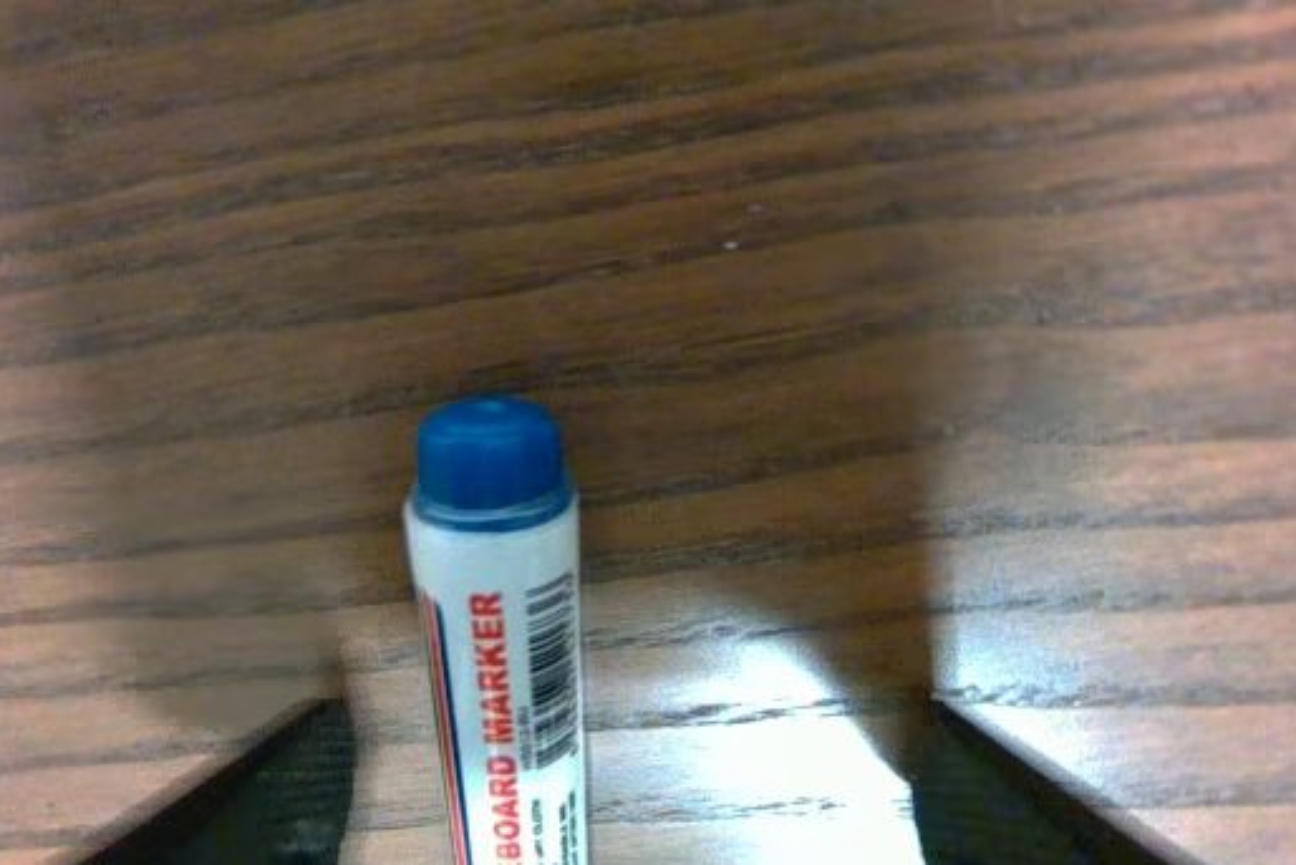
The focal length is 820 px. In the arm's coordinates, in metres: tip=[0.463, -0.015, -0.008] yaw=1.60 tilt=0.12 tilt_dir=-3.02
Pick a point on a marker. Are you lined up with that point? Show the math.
Marker: at (495, 682)
Where the gripper would land: (617, 737)
Gap right in the image ≈ -0.010 m
Gap up in the image ≈ 0.019 m
Image right, in the arm's axes = (cos(yaw), sin(yaw)) = (cos(1.60), sin(1.60)) = (-0.029, 1.000)
Image up, in the arm's axes = (-sin(yaw), cos(yaw)) = (-1.000, -0.029)
Move = gap right * image right + gap up * image up = -0.010 * (-0.029, 1.000) + 0.019 * (-1.000, -0.029) = (-0.019, -0.011) m
New position = tip + move = (0.463, -0.015) + (-0.019, -0.011) = (0.444, -0.026) m
Distance to move = sqrt((-0.019)^2 + (-0.011)^2) = 0.022 m
Lined up (within 0.02 m)? 0.022 >= 0.02, so no
